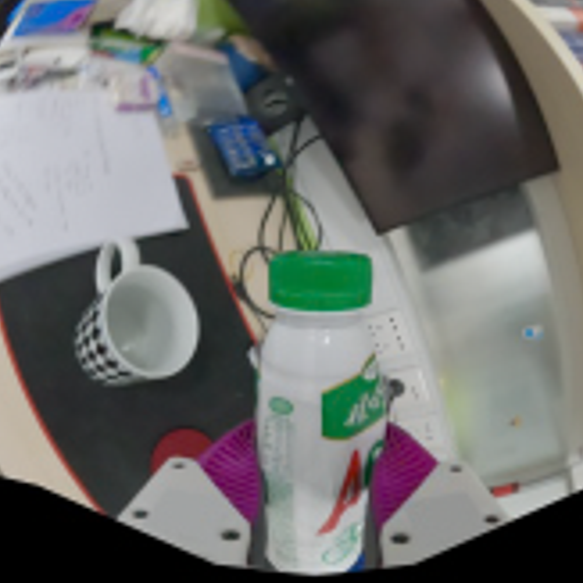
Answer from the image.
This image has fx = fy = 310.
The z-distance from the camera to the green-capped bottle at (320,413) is 91 millimetres.
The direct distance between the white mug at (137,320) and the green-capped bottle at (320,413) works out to 218 millimetres.
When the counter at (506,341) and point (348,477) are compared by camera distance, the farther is the counter at (506,341).
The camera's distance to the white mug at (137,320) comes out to 253 millimetres.
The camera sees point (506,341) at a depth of 469 millimetres.
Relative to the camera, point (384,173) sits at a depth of 427 millimetres.
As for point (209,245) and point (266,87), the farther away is point (266,87).
